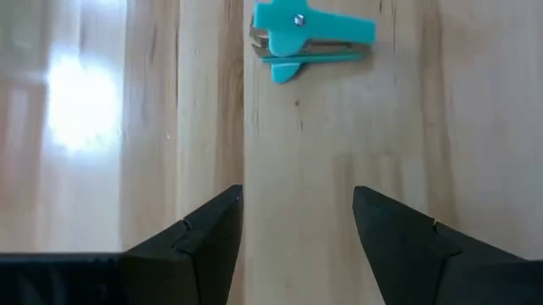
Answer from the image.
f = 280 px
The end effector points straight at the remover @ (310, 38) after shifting 6mm right and 62mm up.
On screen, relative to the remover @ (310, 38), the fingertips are lower.
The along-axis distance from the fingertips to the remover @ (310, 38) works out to 32mm.
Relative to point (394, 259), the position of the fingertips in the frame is higher.
